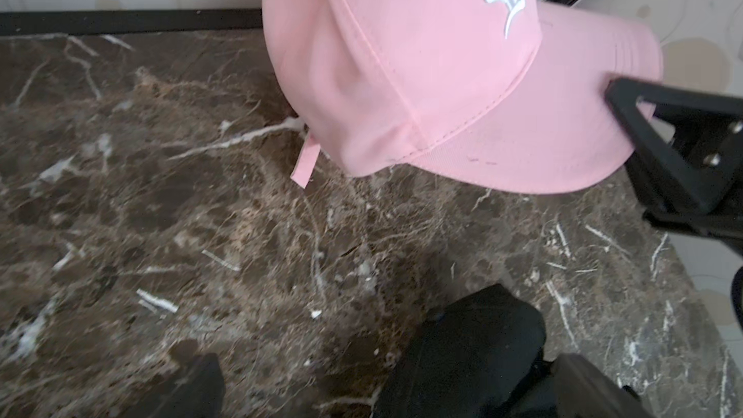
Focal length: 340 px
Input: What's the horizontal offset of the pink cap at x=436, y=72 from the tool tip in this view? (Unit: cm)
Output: Right 2.6cm
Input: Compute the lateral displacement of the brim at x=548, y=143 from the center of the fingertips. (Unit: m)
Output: Right 0.098m
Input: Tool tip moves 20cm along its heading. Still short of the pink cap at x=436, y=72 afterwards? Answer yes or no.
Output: No
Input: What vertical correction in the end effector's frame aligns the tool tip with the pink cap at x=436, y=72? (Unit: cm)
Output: Up 5.1cm
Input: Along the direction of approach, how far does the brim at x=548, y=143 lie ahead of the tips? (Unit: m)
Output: 0.131m
